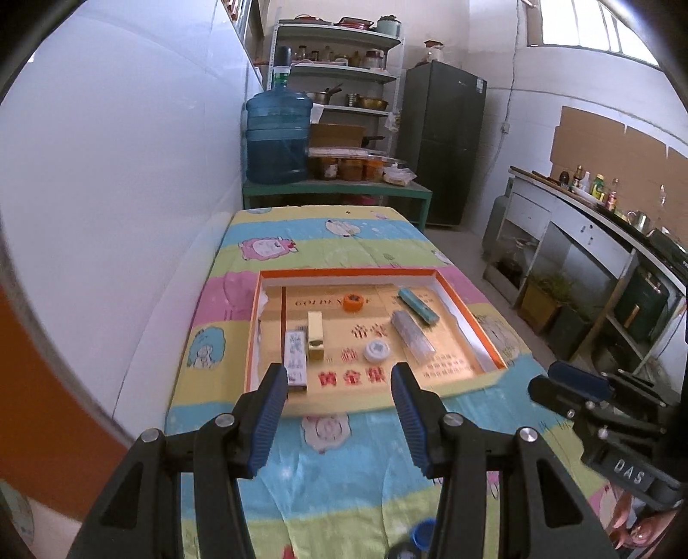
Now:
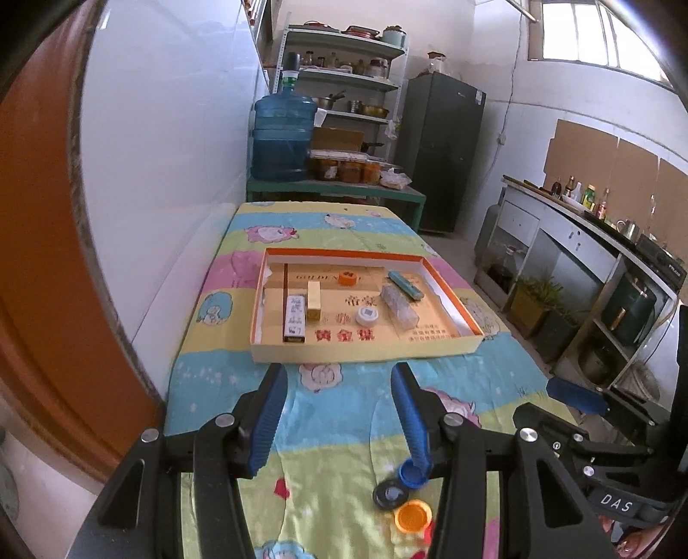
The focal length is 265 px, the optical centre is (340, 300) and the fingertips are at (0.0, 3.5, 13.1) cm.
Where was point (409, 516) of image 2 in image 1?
out of view
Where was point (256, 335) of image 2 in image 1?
[252, 382]
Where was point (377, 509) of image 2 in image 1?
out of view
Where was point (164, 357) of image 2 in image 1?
[154, 415]
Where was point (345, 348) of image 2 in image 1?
[353, 393]
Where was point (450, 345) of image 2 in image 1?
[471, 382]
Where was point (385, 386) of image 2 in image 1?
[398, 437]
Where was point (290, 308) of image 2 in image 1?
[288, 348]
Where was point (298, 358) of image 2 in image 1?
[300, 410]
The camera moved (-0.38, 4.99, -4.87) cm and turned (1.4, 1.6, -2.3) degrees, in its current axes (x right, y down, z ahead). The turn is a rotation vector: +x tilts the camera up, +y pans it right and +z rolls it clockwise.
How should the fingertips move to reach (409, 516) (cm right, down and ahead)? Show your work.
Match in image 1: out of view, so can't triangulate
Depth ≈ 16.1 cm
Right of the camera ≈ 5.8 cm
Down from the camera ≈ 18.1 cm
From the fingertips = (right, down, depth) - fingertips = (5.8, 18.1, 16.1) - (0.0, 3.5, 13.1) = (5.8, 14.6, 3.0) cm
Between the fingers? no
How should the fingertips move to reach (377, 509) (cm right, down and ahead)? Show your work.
Match in image 1: out of view, so can't triangulate
Depth ≈ 17.0 cm
Right of the camera ≈ 3.1 cm
Down from the camera ≈ 17.6 cm
From the fingertips = (right, down, depth) - fingertips = (3.1, 17.6, 17.0) - (0.0, 3.5, 13.1) = (3.1, 14.1, 3.9) cm
Between the fingers? no
